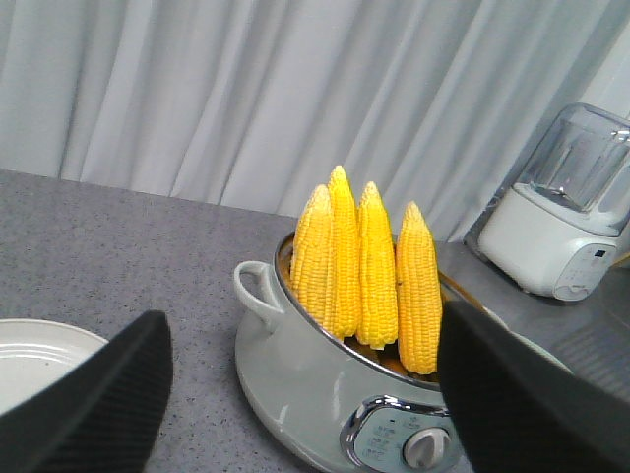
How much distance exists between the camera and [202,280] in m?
0.61

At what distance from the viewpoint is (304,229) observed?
46.7 cm

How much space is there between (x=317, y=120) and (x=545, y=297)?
0.60 m

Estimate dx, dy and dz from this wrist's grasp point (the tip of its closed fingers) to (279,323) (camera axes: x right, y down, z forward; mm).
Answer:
(-21, 59, 285)

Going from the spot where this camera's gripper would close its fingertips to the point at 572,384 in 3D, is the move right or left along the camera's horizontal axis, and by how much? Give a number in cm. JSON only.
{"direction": "right", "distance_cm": 4.5}

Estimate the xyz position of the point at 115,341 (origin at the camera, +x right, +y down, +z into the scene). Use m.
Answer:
(-0.037, 0.024, 0.096)

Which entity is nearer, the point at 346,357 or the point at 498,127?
the point at 346,357

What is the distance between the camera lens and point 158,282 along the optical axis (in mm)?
579

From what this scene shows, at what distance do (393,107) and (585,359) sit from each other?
529 millimetres

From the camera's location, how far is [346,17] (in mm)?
715

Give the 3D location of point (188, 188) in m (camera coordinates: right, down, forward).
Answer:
(-0.185, -0.045, 0.782)

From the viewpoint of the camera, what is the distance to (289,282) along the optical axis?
17.47 inches

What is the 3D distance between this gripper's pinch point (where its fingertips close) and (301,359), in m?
0.28

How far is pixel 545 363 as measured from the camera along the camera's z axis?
9.0cm

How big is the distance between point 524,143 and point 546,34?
210 millimetres

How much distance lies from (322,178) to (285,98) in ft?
0.58

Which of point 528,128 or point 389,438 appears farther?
point 528,128

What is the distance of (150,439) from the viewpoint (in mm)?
106

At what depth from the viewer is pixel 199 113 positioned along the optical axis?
0.73 meters

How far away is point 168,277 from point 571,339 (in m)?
0.70

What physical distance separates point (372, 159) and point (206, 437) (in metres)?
0.60

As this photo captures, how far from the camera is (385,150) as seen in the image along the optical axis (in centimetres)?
89.1

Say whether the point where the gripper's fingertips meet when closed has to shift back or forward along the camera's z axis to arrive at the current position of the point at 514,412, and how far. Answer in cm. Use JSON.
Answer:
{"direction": "back", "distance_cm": 3.5}

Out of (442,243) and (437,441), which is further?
(442,243)

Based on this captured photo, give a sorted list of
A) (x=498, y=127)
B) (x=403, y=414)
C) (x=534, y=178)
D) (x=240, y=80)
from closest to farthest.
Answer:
(x=403, y=414)
(x=240, y=80)
(x=498, y=127)
(x=534, y=178)

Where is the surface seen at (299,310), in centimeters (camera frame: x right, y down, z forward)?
(-0.3, 7.6, 39.3)

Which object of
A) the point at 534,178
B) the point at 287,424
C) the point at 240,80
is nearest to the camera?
the point at 287,424
